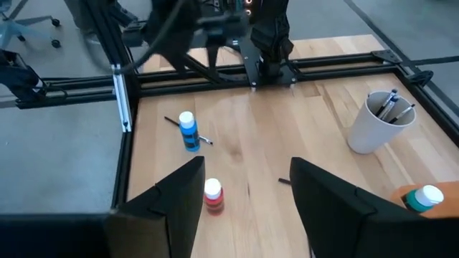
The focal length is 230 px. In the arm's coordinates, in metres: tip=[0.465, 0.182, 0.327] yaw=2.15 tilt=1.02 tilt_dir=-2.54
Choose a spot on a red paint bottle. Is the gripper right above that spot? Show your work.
Red paint bottle: at (212, 185)
Going straight down, the gripper lands: below the picture
Offset right in the picture ≈ -0.044 m
Offset up in the picture ≈ 0.094 m
Picture right, in the arm's axes = (cos(yaw), sin(yaw)) = (cos(2.15), sin(2.15)) = (-0.547, 0.837)
Picture up, in the arm's axes = (-sin(yaw), cos(yaw)) = (-0.837, -0.547)
Move = offset right × picture right + offset up × picture up = -0.044 × (-0.547, 0.837) + 0.094 × (-0.837, -0.547) = (-0.055, -0.088) m
Target = tip + move = (0.465, 0.182) + (-0.055, -0.088) = (0.410, 0.094) m
Distance to move = √((-0.055)² + (-0.088)²) = 0.104 m
Lined up (within 0.02 m)? 0.104 ≥ 0.02, so no
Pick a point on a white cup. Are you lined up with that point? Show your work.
White cup: at (371, 132)
Going straight down, the gripper lands: below the picture
Offset right in the picture ≈ 0.250 m
Offset up in the picture ≈ 0.210 m
Picture right, in the arm's axes = (cos(yaw), sin(yaw)) = (cos(2.15), sin(2.15)) = (-0.547, 0.837)
Picture up, in the arm's axes = (-sin(yaw), cos(yaw)) = (-0.837, -0.547)
Move = offset right × picture right + offset up × picture up = 0.250 × (-0.547, 0.837) + 0.210 × (-0.837, -0.547) = (-0.313, 0.094) m
Target = tip + move = (0.465, 0.182) + (-0.313, 0.094) = (0.152, 0.276) m
Distance to move = √((-0.313)² + 0.094²) = 0.327 m
Lined up (within 0.02 m)? 0.327 ≥ 0.02, so no
